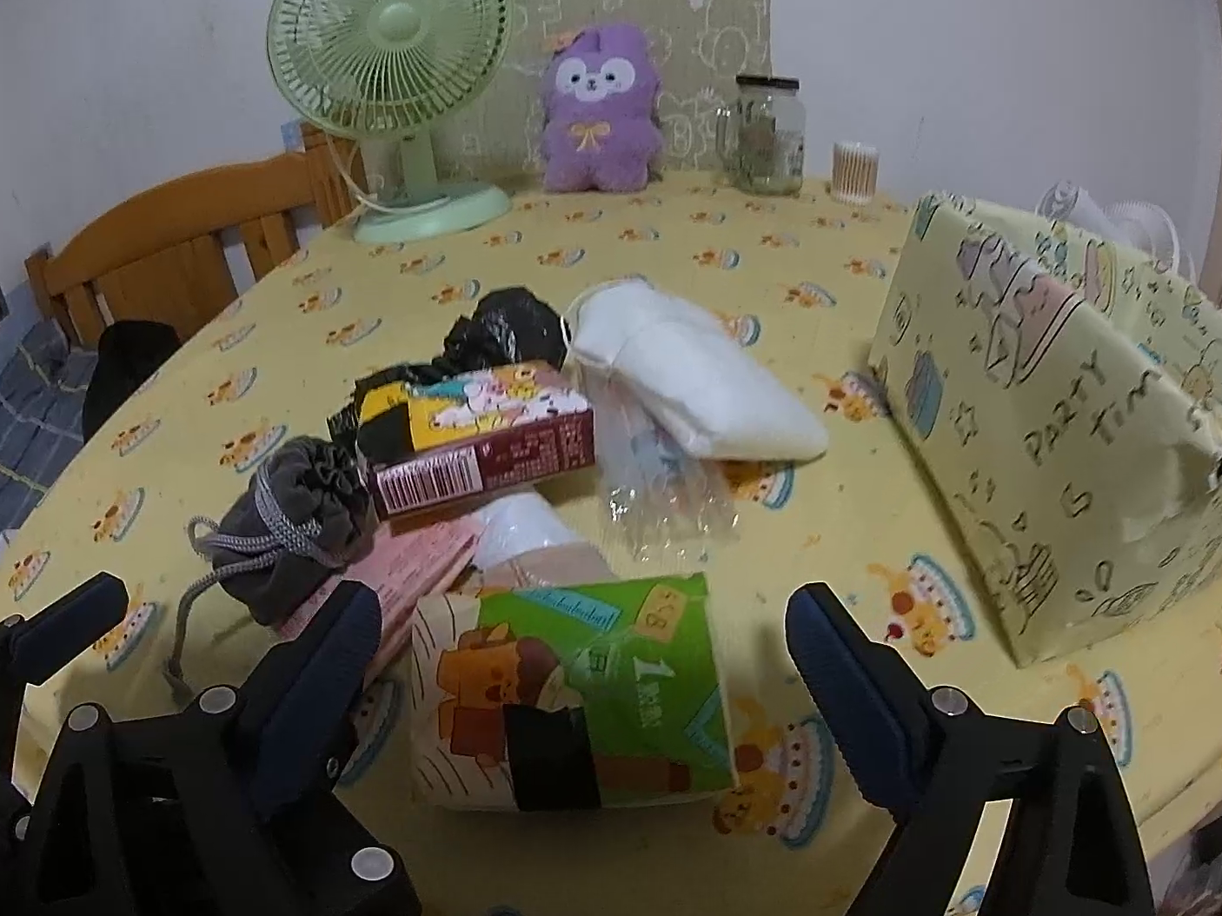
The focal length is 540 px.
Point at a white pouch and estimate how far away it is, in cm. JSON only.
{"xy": [719, 404], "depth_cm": 15.9}
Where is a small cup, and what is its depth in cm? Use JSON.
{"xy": [854, 161], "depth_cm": 48.5}
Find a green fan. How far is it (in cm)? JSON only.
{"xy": [391, 20], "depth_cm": 30.4}
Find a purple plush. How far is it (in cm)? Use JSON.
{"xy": [603, 137], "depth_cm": 51.0}
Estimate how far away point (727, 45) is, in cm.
51.5
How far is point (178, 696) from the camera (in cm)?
12.6
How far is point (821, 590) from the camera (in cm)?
10.4
